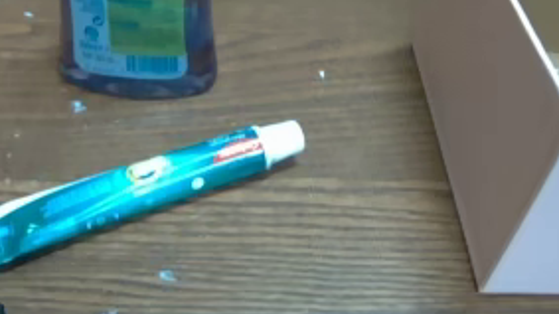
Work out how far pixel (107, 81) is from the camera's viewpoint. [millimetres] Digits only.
339
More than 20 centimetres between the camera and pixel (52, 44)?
yep
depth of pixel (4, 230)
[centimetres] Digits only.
27.2
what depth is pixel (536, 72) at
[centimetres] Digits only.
23.4
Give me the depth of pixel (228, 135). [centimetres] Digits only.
30.6
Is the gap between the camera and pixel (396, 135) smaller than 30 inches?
yep
